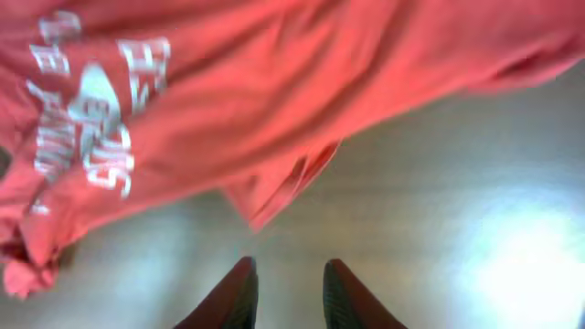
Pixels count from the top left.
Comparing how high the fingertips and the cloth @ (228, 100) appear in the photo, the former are lower.
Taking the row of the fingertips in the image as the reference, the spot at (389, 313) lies below it.
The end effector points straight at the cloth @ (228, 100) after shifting 62mm left and 5mm up.
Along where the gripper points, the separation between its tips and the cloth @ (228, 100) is 223mm.
